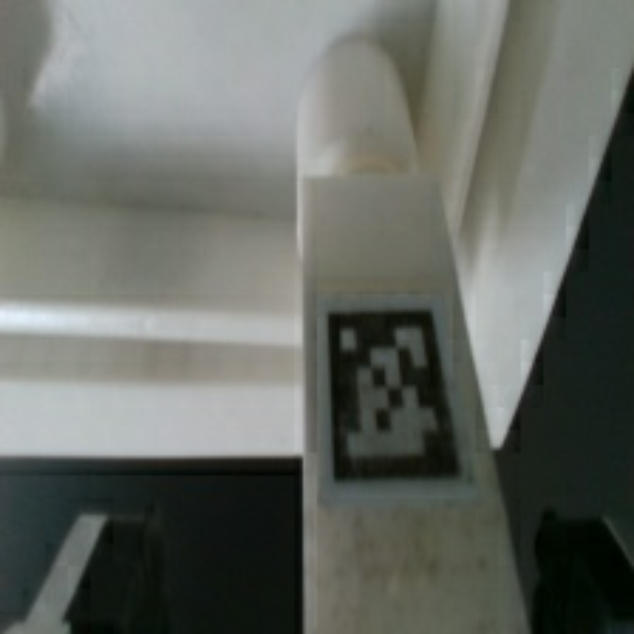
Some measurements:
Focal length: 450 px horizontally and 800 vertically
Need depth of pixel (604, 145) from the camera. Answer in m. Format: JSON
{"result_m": 0.107}
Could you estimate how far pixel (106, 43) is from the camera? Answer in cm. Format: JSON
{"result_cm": 11.9}
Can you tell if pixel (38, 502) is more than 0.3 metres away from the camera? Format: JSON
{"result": false}
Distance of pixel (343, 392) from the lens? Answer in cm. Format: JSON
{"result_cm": 7.8}
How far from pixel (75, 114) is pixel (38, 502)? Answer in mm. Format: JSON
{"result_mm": 127}
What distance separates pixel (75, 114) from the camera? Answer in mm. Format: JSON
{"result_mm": 127}
